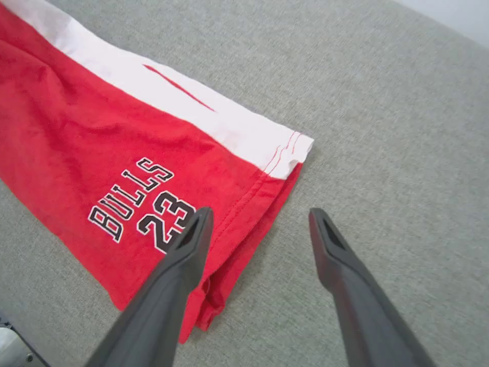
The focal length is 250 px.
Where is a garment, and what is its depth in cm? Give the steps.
Location: (89, 132)
Opposite edges: (46, 227), (135, 54)
Apparent size = sqrt((135 - 46)^2 + (227 - 54)^2) = 195 px
True size: about 15.7 cm
Distance from the camera = focal length * true size / apparent size = 250 * 15.7 / 195 = 20.1 cm
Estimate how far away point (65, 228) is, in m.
0.172
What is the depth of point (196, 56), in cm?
22.3
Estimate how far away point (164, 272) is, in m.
0.073
